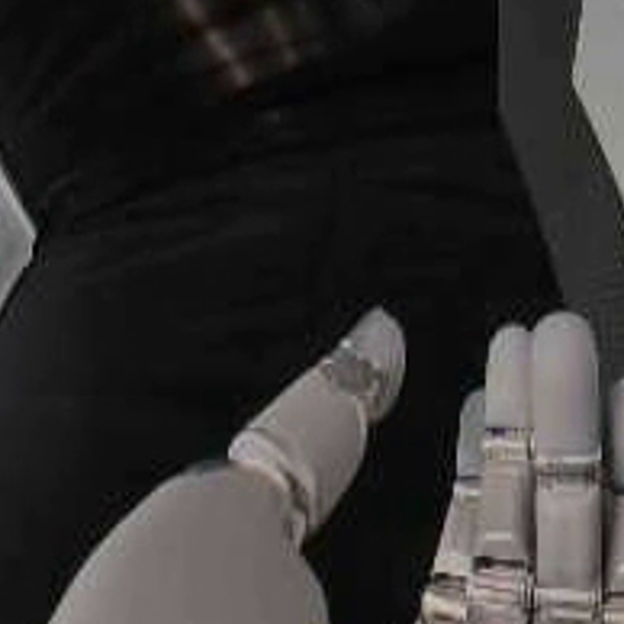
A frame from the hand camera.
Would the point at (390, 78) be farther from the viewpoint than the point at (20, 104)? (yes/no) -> no
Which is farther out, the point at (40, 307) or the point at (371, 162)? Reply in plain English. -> Comparing how far the point at (40, 307) and the point at (371, 162) are from the camera, the farther is the point at (40, 307).
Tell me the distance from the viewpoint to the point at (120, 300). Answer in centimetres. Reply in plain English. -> Seen from the camera, the point at (120, 300) lies at a depth of 125 centimeters.
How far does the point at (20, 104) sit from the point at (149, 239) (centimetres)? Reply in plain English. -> The Euclidean distance from the point at (149, 239) to the point at (20, 104) measures 72 centimeters.
